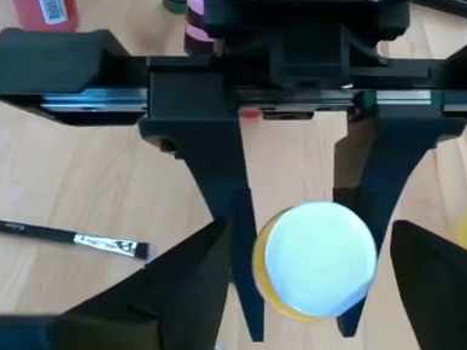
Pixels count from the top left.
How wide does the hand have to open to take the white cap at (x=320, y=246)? Approx. 2.6 cm
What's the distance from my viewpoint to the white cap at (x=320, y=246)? Approx. 9.4 cm
